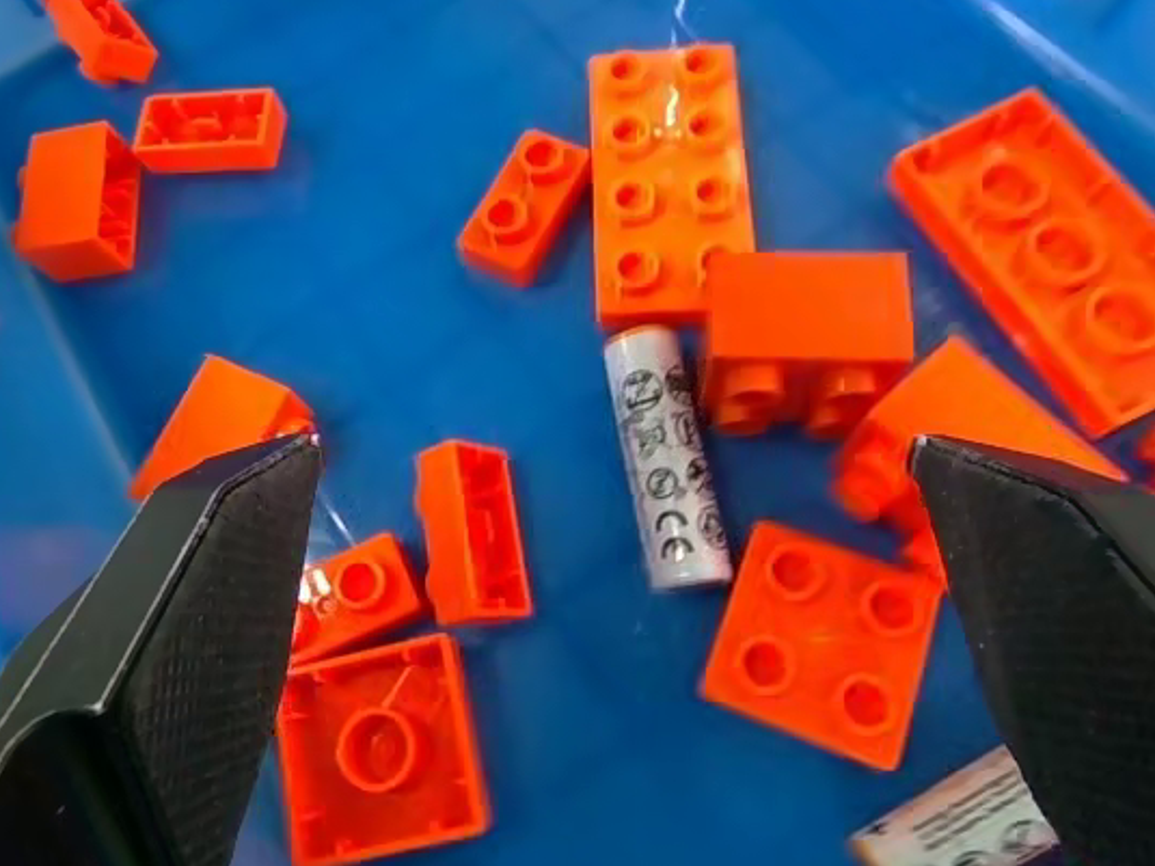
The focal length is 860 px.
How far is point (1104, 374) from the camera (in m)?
0.14
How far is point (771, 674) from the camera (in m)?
0.13
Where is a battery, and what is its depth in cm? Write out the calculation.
Pixel: (650, 381)
Opposite edges: (638, 327), (693, 584)
Size in the image = √((693 - 638)² + (584 - 327)²) = 263 px
Real size ≈ 4.6 cm
Depth = focal length · real size / size in the image = 860 · 4.6 / 263 = 15.0 cm
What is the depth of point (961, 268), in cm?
15.6
